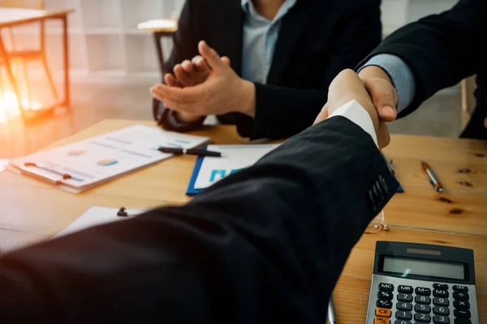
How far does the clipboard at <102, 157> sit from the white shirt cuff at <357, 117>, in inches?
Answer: 19.1 in
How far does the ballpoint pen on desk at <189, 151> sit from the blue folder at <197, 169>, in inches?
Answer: 2.7 in
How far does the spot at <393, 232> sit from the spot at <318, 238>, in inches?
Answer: 11.0 in
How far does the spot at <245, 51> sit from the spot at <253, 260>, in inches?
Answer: 33.3 in
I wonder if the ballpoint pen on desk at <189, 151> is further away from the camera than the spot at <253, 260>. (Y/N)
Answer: Y
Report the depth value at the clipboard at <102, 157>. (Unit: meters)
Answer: 1.103 m
